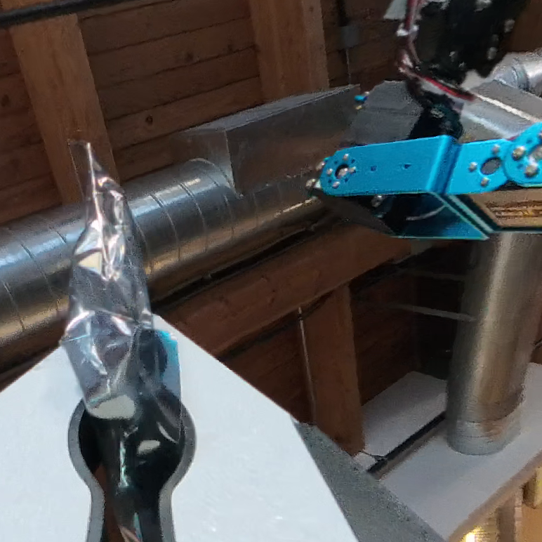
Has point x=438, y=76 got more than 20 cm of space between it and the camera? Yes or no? Yes
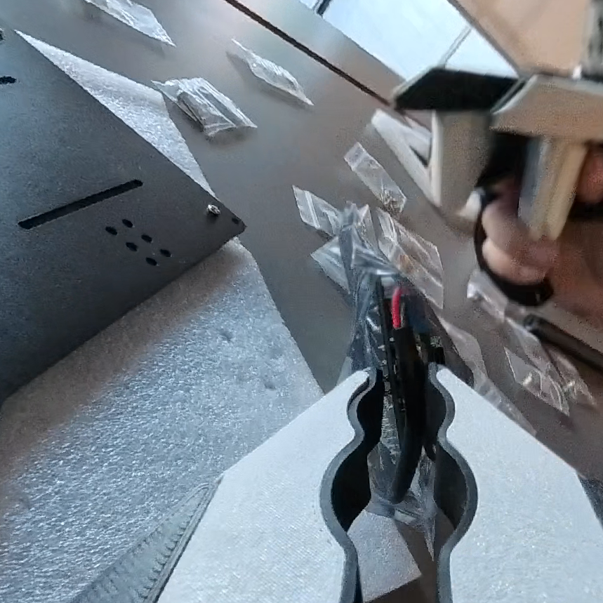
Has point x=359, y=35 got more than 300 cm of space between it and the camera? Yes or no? Yes
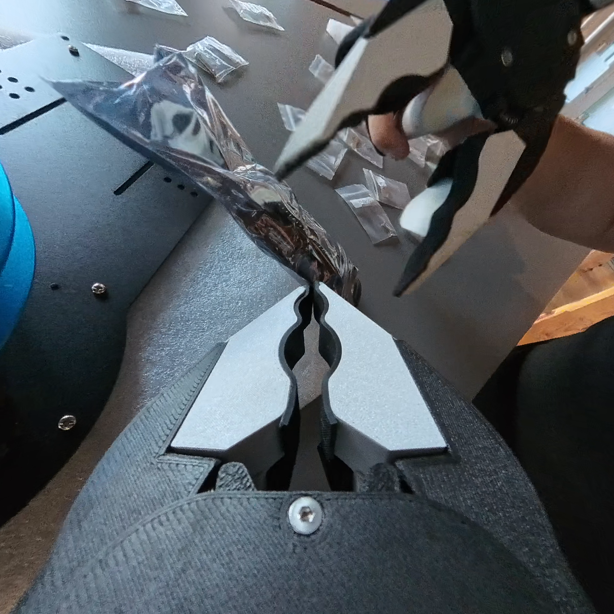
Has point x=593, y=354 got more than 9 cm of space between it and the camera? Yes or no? Yes
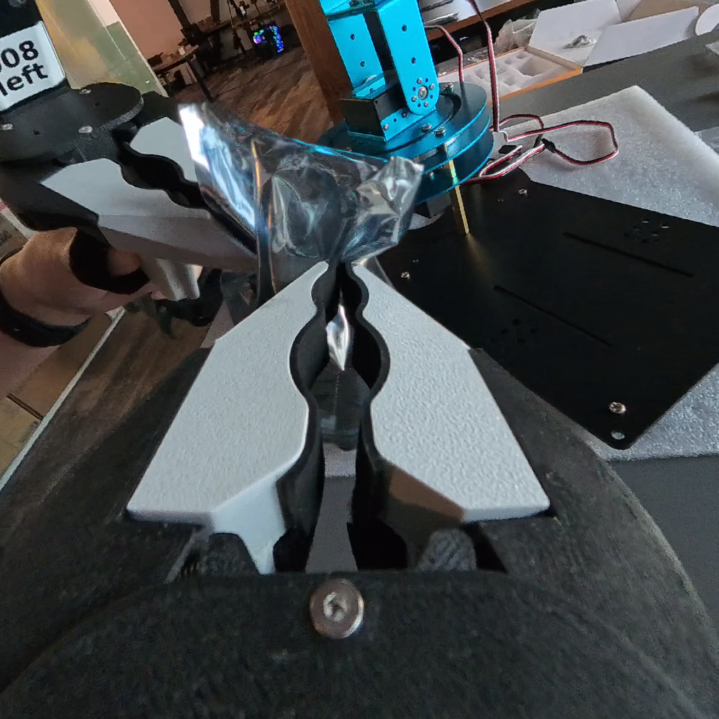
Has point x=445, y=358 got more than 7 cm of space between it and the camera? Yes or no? Yes
